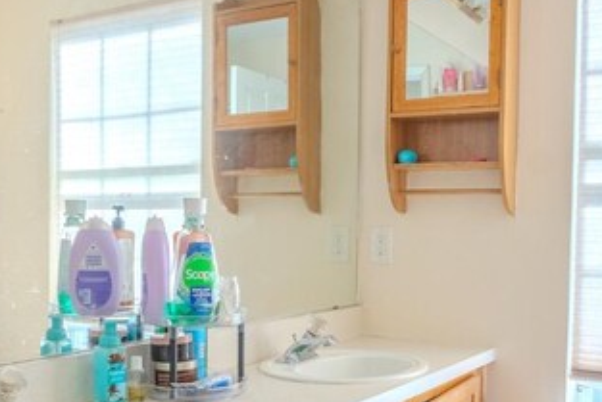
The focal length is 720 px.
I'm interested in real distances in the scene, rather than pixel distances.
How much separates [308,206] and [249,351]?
61 cm

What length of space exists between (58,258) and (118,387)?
31 cm

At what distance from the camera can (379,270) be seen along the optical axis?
2.61m

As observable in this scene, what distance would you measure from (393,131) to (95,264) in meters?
1.20

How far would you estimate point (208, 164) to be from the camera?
2060 mm

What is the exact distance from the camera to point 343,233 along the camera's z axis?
2.59m

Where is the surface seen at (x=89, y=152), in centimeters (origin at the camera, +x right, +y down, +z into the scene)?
(-47, -10, 165)

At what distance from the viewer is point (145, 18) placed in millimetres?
1836

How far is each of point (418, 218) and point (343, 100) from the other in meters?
0.49

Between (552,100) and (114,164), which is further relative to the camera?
(552,100)

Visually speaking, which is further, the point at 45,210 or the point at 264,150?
the point at 264,150

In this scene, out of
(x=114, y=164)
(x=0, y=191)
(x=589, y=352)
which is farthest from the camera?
(x=589, y=352)

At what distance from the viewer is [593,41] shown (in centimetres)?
229

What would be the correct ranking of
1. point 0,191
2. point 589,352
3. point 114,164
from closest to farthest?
point 0,191, point 114,164, point 589,352

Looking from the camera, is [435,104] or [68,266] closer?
[68,266]

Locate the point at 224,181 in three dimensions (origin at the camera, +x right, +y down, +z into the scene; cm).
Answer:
(-22, -5, 213)

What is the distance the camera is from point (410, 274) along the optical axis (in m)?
2.55

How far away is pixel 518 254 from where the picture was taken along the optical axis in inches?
92.6

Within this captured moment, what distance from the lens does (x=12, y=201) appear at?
1.48m

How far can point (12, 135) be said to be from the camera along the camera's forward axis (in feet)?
4.87

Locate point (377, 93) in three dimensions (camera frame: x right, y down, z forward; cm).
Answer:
(28, -38, 262)

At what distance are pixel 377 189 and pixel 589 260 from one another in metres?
0.76

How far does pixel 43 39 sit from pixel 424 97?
128cm
